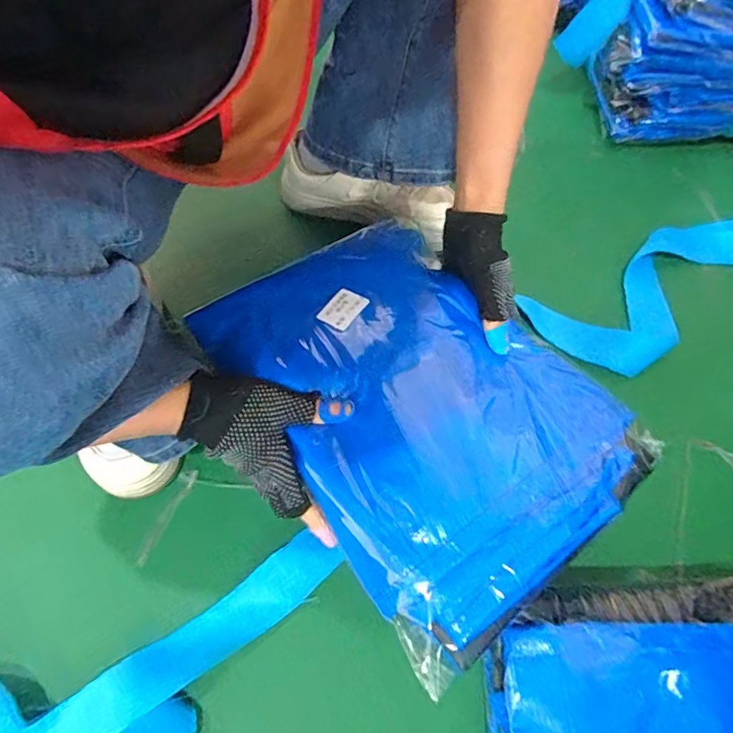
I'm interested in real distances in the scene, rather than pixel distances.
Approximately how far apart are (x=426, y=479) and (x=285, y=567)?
6.96 inches

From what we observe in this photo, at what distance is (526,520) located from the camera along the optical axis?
34.1cm

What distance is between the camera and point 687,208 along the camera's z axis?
668 millimetres

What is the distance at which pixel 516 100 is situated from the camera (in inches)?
14.60

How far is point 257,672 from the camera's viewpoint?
413 millimetres

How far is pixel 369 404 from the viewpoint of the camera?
15.04 inches

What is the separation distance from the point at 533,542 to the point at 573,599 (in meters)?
0.10

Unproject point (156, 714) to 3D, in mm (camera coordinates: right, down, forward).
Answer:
(-160, 264, 376)

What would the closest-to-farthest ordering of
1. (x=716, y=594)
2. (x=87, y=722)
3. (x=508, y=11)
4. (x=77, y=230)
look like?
1. (x=77, y=230)
2. (x=508, y=11)
3. (x=87, y=722)
4. (x=716, y=594)

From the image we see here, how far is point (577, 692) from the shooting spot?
0.36 meters

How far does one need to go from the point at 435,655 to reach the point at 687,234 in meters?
0.62

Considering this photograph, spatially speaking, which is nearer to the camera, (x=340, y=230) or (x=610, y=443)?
(x=610, y=443)

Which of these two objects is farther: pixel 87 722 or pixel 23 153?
pixel 87 722

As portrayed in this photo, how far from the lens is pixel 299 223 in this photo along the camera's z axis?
0.66 meters

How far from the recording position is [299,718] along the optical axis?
40.8 cm

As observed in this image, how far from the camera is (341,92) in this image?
0.51 meters

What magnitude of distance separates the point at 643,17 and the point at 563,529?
0.63 m

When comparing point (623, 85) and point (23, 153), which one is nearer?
point (23, 153)

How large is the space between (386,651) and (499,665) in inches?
4.06

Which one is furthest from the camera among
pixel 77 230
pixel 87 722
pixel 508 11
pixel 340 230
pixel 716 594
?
pixel 340 230

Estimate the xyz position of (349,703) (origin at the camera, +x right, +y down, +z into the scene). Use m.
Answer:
(-0.014, 0.284, 0.417)

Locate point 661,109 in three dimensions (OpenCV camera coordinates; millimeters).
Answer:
(394, -343, 661)

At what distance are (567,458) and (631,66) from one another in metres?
0.56
